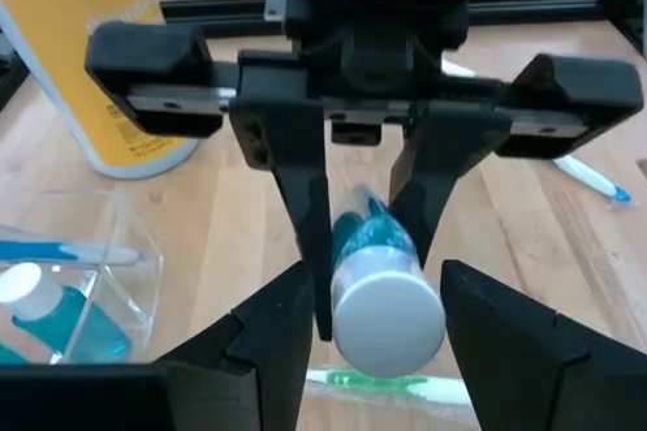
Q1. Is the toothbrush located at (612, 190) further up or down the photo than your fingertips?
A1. In the photo, the toothbrush located at (612, 190) appears further up.

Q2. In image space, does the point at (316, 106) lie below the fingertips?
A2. No.

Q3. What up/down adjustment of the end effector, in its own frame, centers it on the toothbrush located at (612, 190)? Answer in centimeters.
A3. The up/down offset of the toothbrush located at (612, 190) from the tool axis, in the end effector's frame, is 5.3 cm down.

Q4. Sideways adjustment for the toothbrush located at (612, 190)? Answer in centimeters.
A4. That's 21.3 cm to the right.

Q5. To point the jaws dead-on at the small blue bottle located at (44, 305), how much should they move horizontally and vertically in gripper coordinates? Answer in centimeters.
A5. Move 15.7 cm to the left and 6.5 cm down.

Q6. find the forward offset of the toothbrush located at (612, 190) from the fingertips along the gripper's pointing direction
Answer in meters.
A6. The toothbrush located at (612, 190): 0.226 m.

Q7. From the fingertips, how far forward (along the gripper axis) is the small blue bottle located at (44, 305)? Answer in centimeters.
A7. I'd say 8.2 cm.

